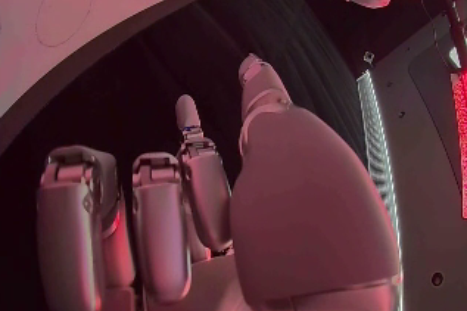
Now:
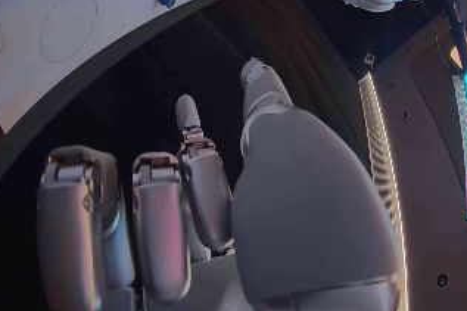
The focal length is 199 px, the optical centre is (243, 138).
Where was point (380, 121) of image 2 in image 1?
[379, 122]
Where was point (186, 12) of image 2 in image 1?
[183, 2]
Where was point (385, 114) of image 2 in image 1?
[383, 113]
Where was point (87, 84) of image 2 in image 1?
[82, 71]
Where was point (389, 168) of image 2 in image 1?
[386, 168]
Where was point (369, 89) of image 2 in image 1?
[367, 87]
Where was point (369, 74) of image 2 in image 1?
[367, 72]
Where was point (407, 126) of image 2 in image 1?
[405, 124]
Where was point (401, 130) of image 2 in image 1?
[399, 128]
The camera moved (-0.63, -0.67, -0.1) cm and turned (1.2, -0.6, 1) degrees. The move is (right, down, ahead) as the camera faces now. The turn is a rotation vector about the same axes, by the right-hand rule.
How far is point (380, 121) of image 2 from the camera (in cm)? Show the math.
Match in image 1: (379, 122)
Lens distortion: too large to triangulate
Depth ~ 200.0 cm
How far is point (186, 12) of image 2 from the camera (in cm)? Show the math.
Match in image 1: (183, 2)
Lens distortion: too large to triangulate
Depth ~ 38.2 cm
